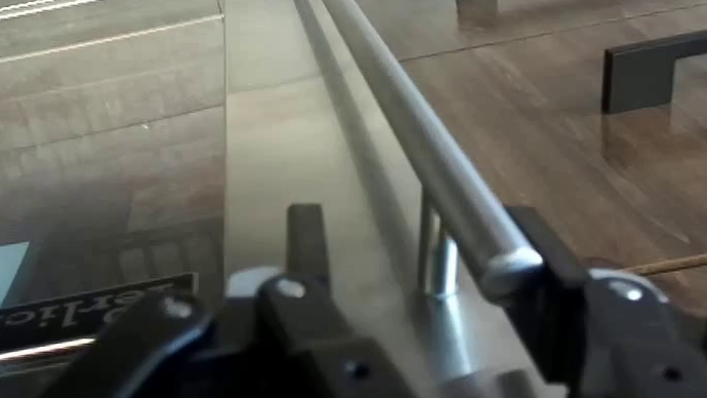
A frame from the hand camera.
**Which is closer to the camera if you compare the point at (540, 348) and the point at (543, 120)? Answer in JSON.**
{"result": "point at (540, 348)"}

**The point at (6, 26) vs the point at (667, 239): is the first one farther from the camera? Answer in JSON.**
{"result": true}

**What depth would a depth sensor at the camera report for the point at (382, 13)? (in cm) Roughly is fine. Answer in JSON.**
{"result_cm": 67}

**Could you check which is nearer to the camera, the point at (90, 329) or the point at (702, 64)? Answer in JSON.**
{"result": "point at (90, 329)"}

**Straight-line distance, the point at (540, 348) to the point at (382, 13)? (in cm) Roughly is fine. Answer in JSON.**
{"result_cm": 55}

